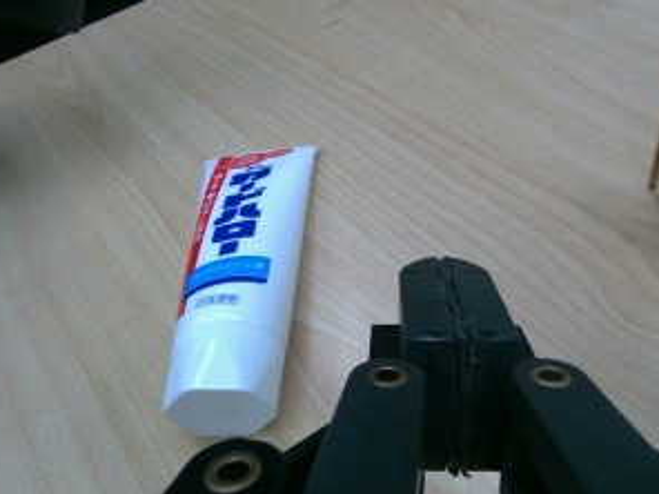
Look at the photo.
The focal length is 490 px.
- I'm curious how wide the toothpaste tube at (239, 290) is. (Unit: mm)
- I'd put it at 44 mm.
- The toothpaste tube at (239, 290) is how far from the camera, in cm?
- About 18.5 cm from the camera.
